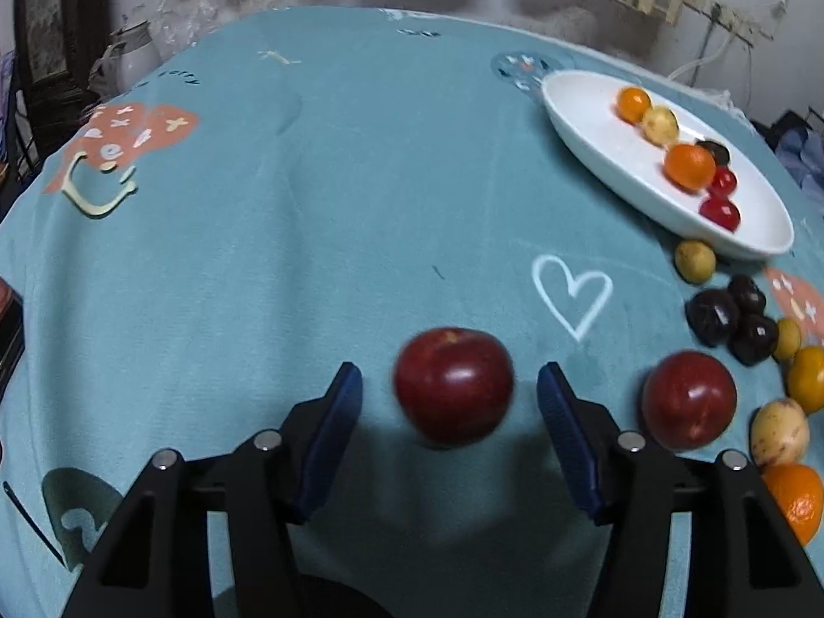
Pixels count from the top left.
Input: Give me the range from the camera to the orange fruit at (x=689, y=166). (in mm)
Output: Approximately 237 mm
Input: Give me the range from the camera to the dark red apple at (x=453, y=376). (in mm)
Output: Approximately 94 mm
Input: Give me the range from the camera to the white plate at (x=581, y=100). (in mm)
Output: Approximately 305 mm
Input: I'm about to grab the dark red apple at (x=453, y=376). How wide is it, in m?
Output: Approximately 0.033 m
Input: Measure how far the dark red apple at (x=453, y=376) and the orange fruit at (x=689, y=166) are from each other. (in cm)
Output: Approximately 25.8 cm
